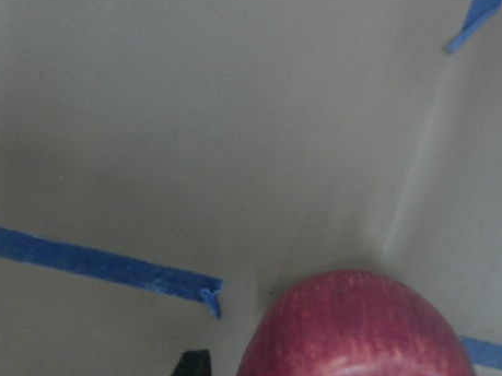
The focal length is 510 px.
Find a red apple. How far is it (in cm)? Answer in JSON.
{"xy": [352, 356], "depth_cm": 12.9}
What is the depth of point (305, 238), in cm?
17.4
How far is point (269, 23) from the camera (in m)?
0.158
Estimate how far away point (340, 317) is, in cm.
14.1
